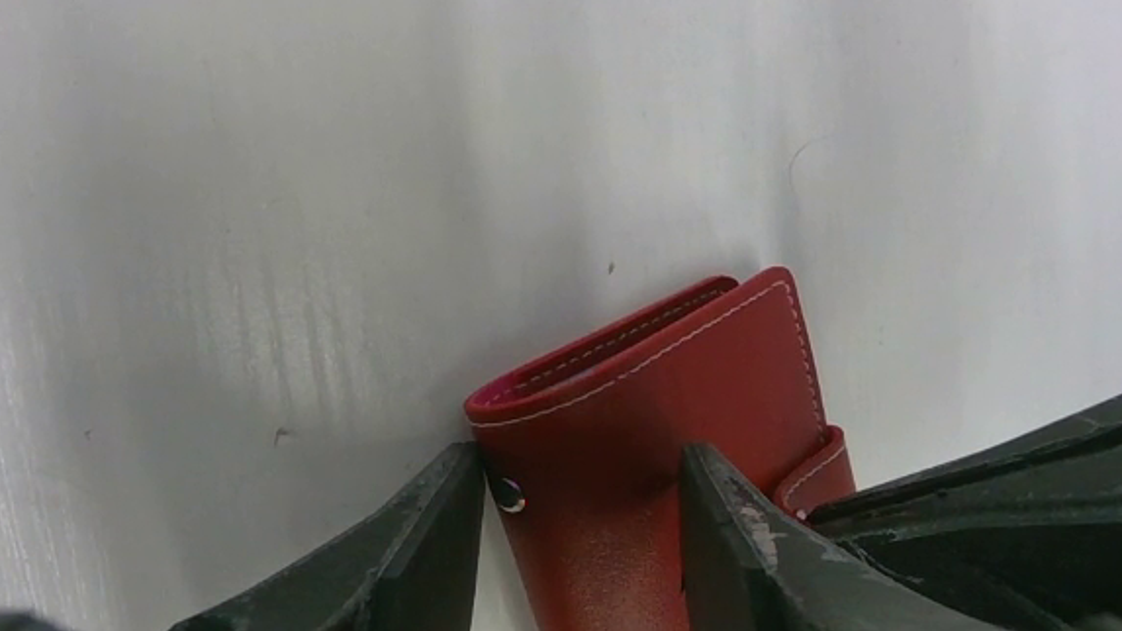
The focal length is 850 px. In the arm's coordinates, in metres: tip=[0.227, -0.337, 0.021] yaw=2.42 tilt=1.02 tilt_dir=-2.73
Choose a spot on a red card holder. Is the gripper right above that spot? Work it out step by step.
Red card holder: pixel (688, 373)
Where the gripper would land: (578, 461)
Offset right in the picture ≈ 0.022 m
Offset up in the picture ≈ 0.015 m
Picture right, in the arm's axes = (cos(yaw), sin(yaw)) = (cos(2.42), sin(2.42)) = (-0.751, 0.661)
Picture up, in the arm's axes = (-sin(yaw), cos(yaw)) = (-0.661, -0.751)
Move = offset right × picture right + offset up × picture up = 0.022 × (-0.751, 0.661) + 0.015 × (-0.661, -0.751) = (-0.026, 0.003) m
Target = tip + move = (0.227, -0.337) + (-0.026, 0.003) = (0.201, -0.334) m
Distance to move = √((-0.026)² + 0.003²) = 0.026 m
Lined up (within 0.02 m)? 0.026 ≥ 0.02, so no
